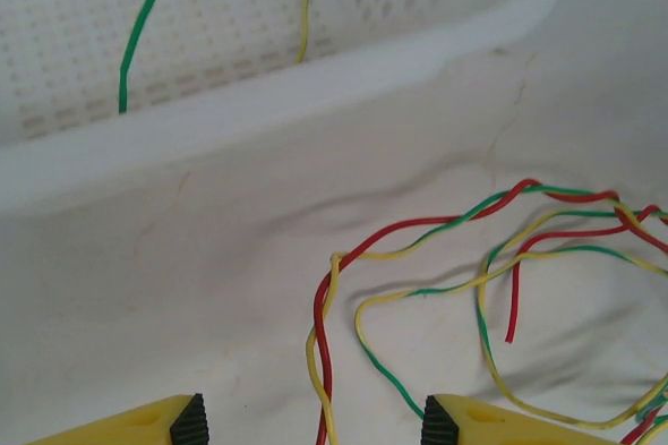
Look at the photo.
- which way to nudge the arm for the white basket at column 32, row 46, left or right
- left
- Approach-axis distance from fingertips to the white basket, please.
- 7.3 inches
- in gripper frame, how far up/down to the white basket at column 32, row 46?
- up 2.7 inches
